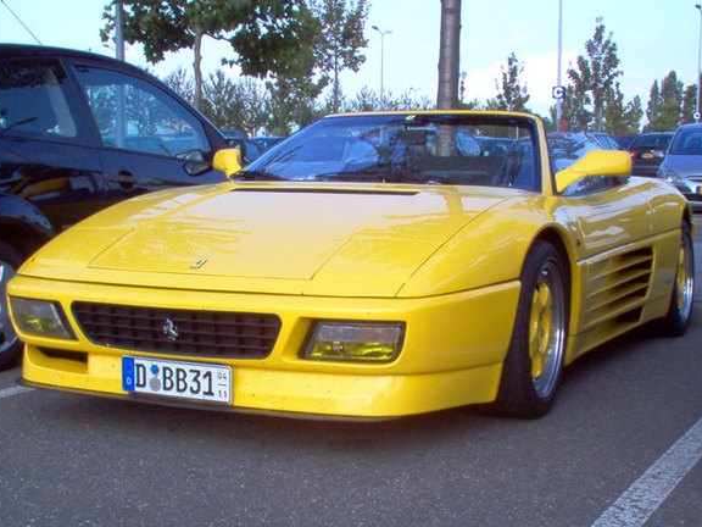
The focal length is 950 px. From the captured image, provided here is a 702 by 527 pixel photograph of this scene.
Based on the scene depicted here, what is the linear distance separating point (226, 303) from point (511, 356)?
3.51 feet

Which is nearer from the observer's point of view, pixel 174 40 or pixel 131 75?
pixel 131 75

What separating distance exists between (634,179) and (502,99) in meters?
39.9

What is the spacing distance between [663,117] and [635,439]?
2856 inches

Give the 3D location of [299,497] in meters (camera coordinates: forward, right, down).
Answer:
(2.80, -0.15, 0.69)

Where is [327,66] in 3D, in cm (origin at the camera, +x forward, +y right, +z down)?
(3656, -92, -760)

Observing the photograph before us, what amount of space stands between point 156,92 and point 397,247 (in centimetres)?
291

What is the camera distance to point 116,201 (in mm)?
5077

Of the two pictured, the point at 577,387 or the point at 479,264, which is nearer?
the point at 479,264

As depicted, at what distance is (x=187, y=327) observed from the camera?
10.3 feet

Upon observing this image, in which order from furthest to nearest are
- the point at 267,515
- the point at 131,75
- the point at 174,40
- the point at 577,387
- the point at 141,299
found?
1. the point at 174,40
2. the point at 131,75
3. the point at 577,387
4. the point at 141,299
5. the point at 267,515

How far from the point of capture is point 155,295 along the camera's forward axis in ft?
10.3

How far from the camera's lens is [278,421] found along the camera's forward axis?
359 centimetres

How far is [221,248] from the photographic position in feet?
11.0

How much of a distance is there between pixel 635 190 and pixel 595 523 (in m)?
2.77

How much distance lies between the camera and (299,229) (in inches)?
136

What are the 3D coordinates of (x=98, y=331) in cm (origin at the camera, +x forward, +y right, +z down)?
(328, -88, 23)

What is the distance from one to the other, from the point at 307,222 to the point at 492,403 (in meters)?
0.97

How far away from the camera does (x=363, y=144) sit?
14.8ft

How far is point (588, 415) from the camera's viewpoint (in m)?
3.77

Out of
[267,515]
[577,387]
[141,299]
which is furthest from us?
[577,387]

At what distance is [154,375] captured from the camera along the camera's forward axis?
3.17 meters

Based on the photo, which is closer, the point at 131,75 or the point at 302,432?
the point at 302,432
